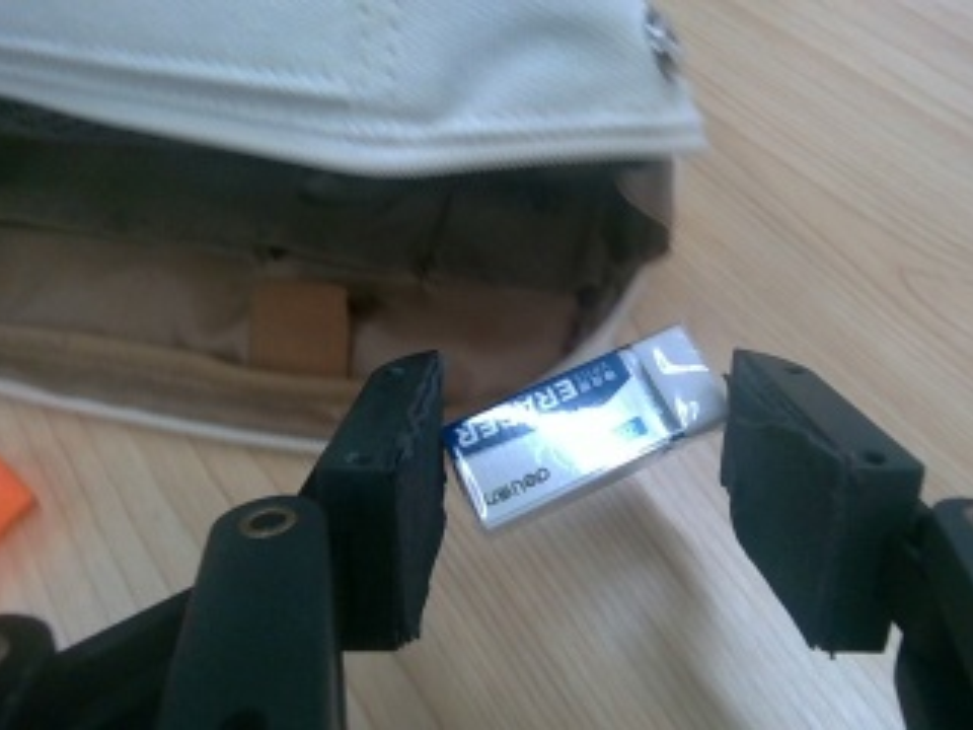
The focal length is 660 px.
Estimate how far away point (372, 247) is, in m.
0.16
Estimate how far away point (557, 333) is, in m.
0.15
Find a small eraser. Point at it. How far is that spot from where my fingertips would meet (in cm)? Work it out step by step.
Where the fingertips would meet: at (580, 402), depth ≈ 11.2 cm
Small eraser: at (576, 436), depth ≈ 8.7 cm
Forward = object depth - fingertip depth = 8.7 - 11.2 = -2.5 cm
Right of the fingertips ≈ -0.3 cm
Down from the fingertips ≈ 0.3 cm
Straight-line distance = sqrt(forward^2 + right^2 + down^2) = sqrt((-2.5)^2 + (-0.3)^2 + 0.3^2) = 2.5 cm
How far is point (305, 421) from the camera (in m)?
0.15
